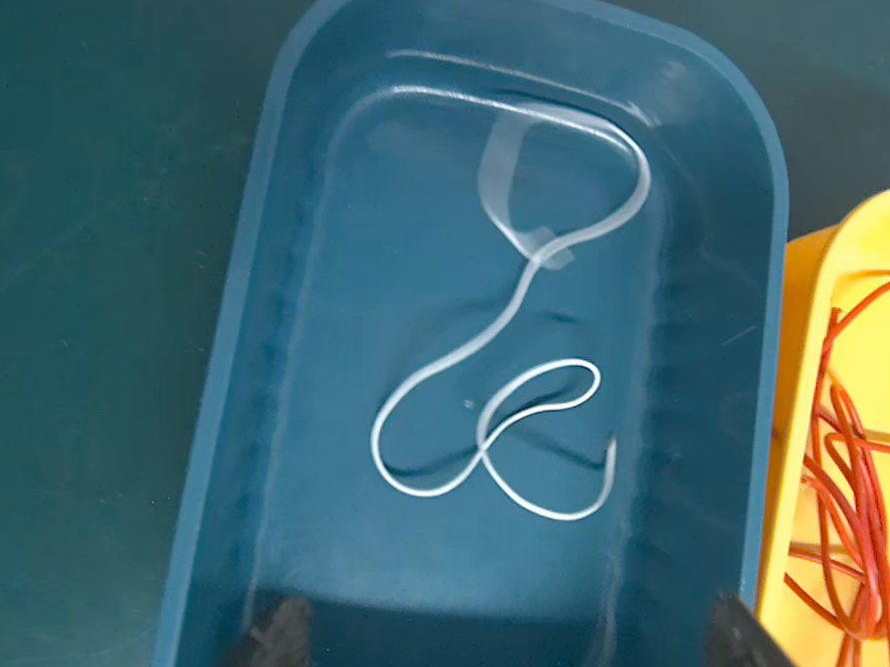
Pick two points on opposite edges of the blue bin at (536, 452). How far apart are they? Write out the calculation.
Actual size ~ 16.3 cm
Opposite edges: (206, 388), (762, 496)
Size in the image = sqrt((762 - 206)**2 + (496 - 388)**2) = 566 px
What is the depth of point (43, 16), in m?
0.230
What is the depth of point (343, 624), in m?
0.231
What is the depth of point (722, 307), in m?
0.231
